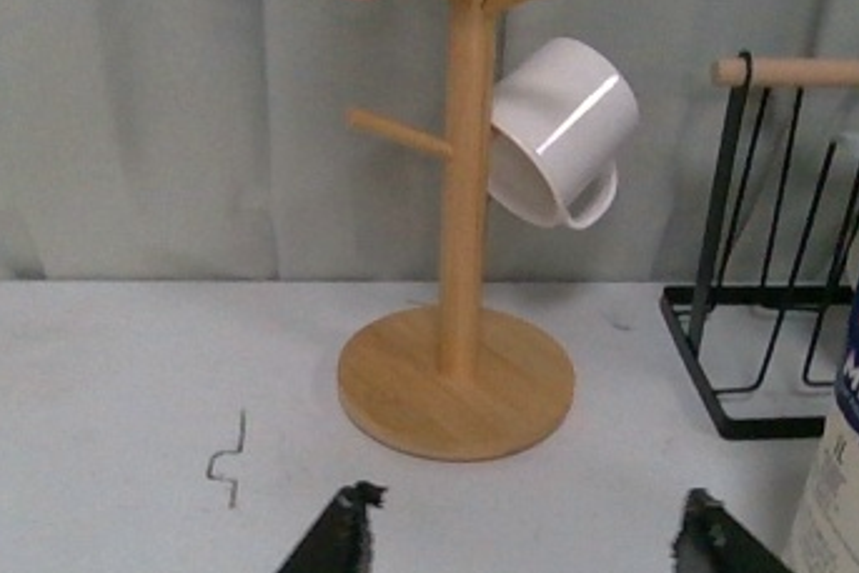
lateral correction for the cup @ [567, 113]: Right.
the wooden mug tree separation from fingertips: 42.2 cm.
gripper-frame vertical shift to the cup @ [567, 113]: Down 9.5 cm.
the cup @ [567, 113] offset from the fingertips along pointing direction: 36.8 cm.
